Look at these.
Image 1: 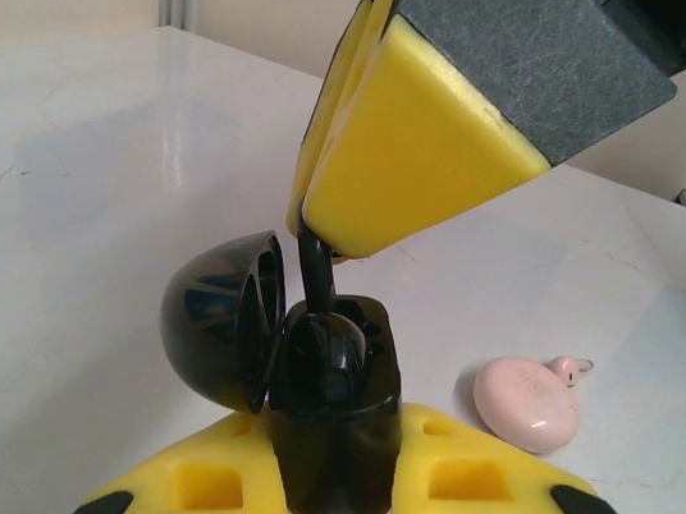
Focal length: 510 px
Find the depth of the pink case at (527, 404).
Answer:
23.0 centimeters
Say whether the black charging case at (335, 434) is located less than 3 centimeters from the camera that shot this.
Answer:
No
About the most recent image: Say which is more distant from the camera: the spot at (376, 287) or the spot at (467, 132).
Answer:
The spot at (376, 287)
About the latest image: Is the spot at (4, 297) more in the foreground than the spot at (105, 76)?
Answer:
Yes
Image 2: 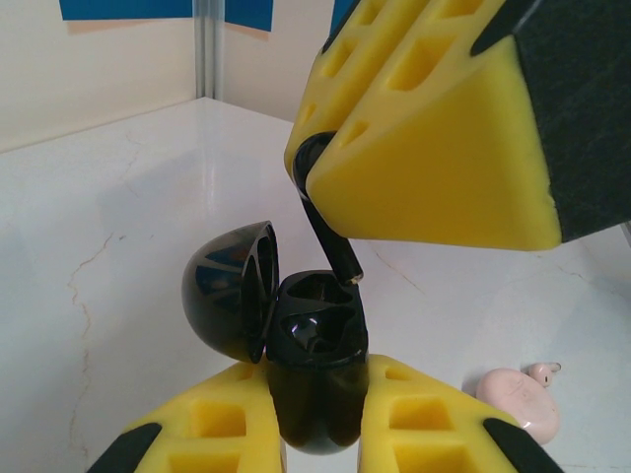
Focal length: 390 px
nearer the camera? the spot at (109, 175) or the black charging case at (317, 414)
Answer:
The black charging case at (317, 414)
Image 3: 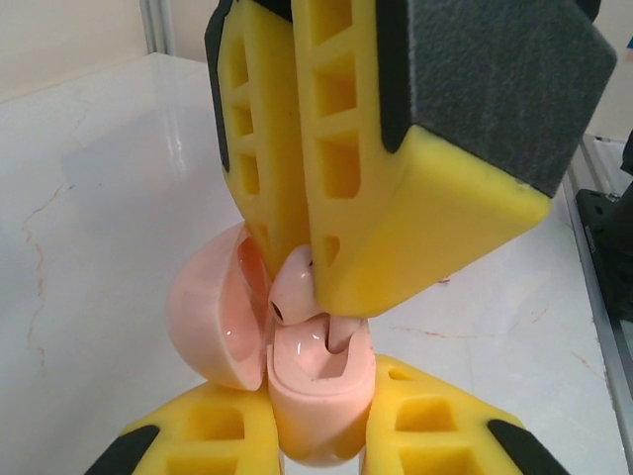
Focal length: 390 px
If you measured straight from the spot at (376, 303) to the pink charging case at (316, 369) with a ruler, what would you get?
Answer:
1.7 centimeters
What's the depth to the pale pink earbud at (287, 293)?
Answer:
7.2 centimeters
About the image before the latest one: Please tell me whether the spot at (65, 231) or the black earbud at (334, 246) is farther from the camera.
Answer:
The spot at (65, 231)
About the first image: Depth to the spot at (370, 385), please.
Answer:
7.4 centimeters
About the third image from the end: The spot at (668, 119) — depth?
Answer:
57.0 centimeters
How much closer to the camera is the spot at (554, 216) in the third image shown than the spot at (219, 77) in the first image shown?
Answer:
15.6 centimeters
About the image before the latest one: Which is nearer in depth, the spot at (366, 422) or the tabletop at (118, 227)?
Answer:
The spot at (366, 422)
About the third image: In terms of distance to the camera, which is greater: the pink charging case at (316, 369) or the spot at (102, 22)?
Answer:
The spot at (102, 22)
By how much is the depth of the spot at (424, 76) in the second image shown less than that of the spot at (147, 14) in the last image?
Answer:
66.4 centimeters
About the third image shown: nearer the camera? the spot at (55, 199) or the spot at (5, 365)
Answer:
The spot at (5, 365)
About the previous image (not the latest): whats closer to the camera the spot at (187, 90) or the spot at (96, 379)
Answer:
The spot at (96, 379)
